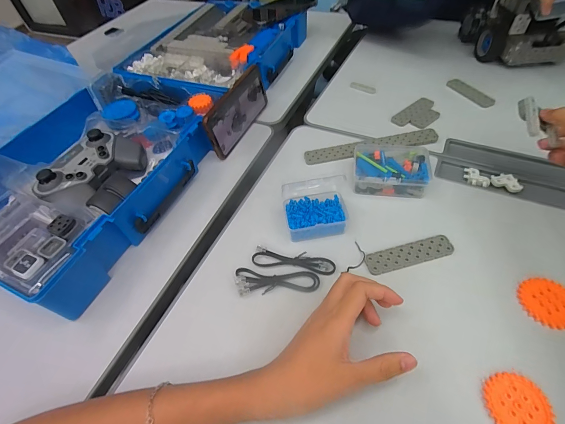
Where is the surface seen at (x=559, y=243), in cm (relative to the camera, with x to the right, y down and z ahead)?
(30.5, 3.4, 34.9)

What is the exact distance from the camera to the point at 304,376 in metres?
0.25

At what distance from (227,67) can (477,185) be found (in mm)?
449

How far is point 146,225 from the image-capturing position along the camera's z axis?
385 millimetres

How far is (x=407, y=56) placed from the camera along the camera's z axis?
2.049ft

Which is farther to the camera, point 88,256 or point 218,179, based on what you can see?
point 218,179

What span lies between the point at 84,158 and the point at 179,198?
0.15 metres

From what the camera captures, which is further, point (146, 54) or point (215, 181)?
point (146, 54)

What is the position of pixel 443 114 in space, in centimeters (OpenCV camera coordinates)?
(26.1, -15.9, 50.7)

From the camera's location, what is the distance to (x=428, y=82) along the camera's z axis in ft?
1.85

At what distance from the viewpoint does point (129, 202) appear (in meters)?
0.36

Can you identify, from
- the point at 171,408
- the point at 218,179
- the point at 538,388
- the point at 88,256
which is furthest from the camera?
the point at 218,179

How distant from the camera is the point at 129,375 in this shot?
0.30m

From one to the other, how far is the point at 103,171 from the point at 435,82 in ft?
1.88

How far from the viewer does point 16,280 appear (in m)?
0.30

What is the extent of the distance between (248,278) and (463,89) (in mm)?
502

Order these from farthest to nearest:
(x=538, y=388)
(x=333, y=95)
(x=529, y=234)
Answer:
(x=333, y=95)
(x=529, y=234)
(x=538, y=388)

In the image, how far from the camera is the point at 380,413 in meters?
0.27

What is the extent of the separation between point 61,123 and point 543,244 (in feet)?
2.37

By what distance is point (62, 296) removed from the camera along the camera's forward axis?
12.06 inches

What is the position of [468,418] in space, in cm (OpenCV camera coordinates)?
(15.5, 17.3, 26.6)

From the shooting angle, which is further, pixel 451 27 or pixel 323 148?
pixel 451 27

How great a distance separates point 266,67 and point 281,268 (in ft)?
1.31
